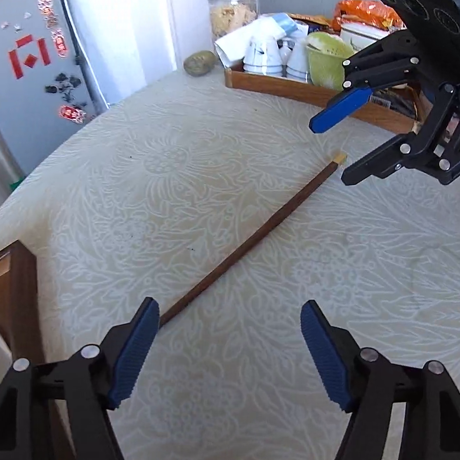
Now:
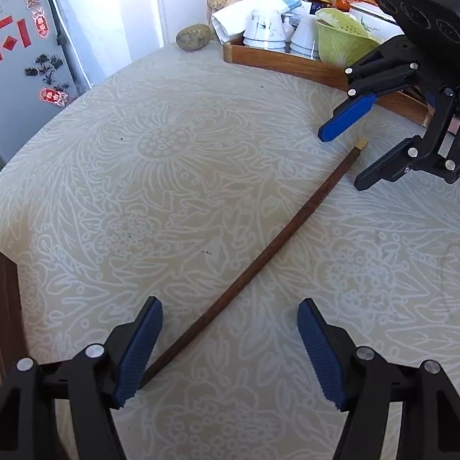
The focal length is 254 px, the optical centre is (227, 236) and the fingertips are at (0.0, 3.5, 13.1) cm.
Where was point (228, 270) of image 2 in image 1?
[208, 264]
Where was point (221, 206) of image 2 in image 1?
[208, 213]
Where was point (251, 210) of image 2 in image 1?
[231, 216]
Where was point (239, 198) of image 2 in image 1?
[223, 206]
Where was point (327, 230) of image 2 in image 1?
[297, 233]
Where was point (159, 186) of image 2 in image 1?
[158, 197]
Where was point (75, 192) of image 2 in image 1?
[90, 200]
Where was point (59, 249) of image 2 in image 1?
[73, 245]
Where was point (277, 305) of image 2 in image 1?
[245, 293]
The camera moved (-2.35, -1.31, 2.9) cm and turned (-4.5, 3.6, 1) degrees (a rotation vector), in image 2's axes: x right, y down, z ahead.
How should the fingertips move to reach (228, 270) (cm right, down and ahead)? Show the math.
Match in image 1: (208, 264)
Lens distortion: small
Without the rotation = (208, 264) rotated by (4.5, -3.6, -1) degrees = (192, 245)
Shift in x = 192 - 228 = -36 px
Pixels from centre = 192 - 227 = -35 px
Depth = (focal length × move right - pixels from centre × move ahead) / shift = (254 × (-2.35) - (-35) × 2.9) / (-36) = (-596.9 - (-101.5)) / (-36) = -495.4 / (-36) = 13.8 cm
Right of the camera = (x - centre x) × depth / focal length = (228 - 227) × 13.8 / 254 = 0.1 cm
Down from the camera = (y - centre y) × depth / focal length = (270 - 236) × 13.8 / 254 = 1.8 cm
From the fingertips = (right, down, depth) - fingertips = (0.1, 1.8, 13.8) - (0.0, 3.5, 13.1) = (0.1, -1.7, 0.7) cm
Between the fingers? maybe
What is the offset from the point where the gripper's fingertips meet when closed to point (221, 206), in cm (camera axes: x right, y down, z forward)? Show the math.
Match in image 1: (208, 213)
Lens distortion: small
Without the rotation = (208, 213) rotated by (4.5, -3.6, -1) degrees = (191, 193)
Shift in x = 191 - 221 = -30 px
Pixels from centre = 191 - 227 = -36 px
Depth = (focal length × move right - pixels from centre × move ahead) / shift = (254 × (-2.35) - (-36) × 2.9) / (-30) = (-596.9 - (-104.4)) / (-30) = -492.5 / (-30) = 16.4 cm
Right of the camera = (x - centre x) × depth / focal length = (221 - 227) × 16.4 / 254 = -0.4 cm
Down from the camera = (y - centre y) × depth / focal length = (206 - 236) × 16.4 / 254 = -1.9 cm
From the fingertips = (right, down, depth) - fingertips = (-0.4, -1.9, 16.4) - (0.0, 3.5, 13.1) = (-0.4, -5.4, 3.3) cm
Between the fingers? no
